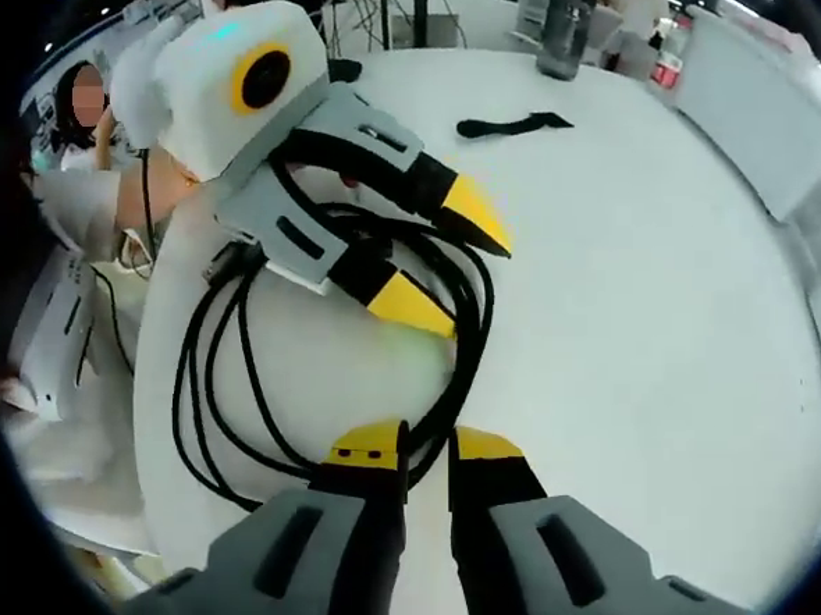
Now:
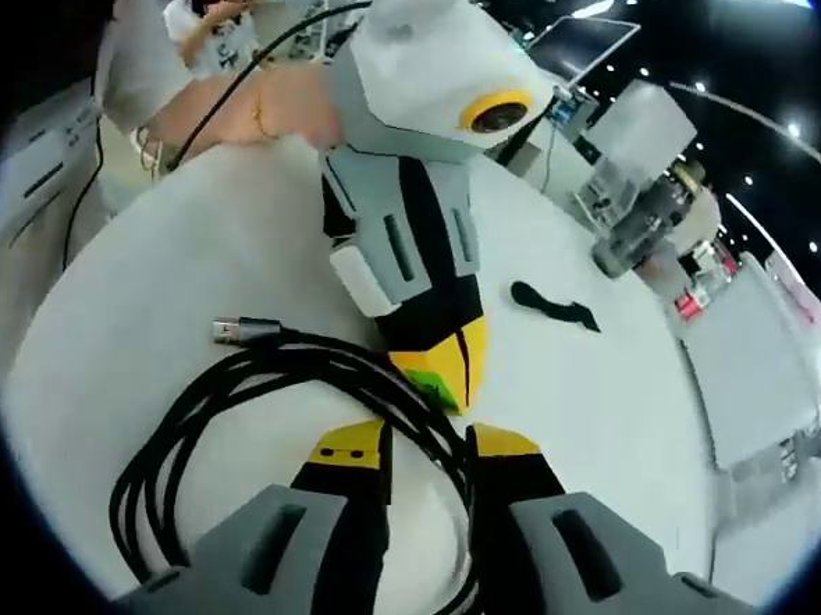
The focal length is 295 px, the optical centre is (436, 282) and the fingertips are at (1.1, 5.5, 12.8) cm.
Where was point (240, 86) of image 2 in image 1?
[150, 166]
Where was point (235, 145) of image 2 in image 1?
[186, 199]
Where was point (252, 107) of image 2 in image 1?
[175, 172]
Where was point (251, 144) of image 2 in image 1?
[194, 192]
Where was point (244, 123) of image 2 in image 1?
[179, 184]
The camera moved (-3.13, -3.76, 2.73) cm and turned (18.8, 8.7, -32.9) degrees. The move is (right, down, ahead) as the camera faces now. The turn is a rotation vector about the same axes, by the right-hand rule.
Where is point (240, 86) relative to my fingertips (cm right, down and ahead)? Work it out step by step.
In image 1: (150, 166)
Lens distortion: too large to triangulate
Depth by eye ≈ 14.7 cm
Right of the camera ≈ -14.7 cm
Down from the camera ≈ -14.7 cm
From the fingertips = (right, down, depth) - fingertips = (-14.7, -14.7, 14.7) - (1.1, 5.5, 12.8) = (-15.8, -20.2, 1.9) cm
Is that point where the fingertips would close? no
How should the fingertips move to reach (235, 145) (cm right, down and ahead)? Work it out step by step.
In image 1: (186, 199)
Lens distortion: too large to triangulate
Depth by eye ≈ 18.0 cm
Right of the camera ≈ -16.3 cm
Down from the camera ≈ -11.2 cm
From the fingertips = (right, down, depth) - fingertips = (-16.3, -11.2, 18.0) - (1.1, 5.5, 12.8) = (-17.4, -16.7, 5.2) cm
Is that point where the fingertips would close? no
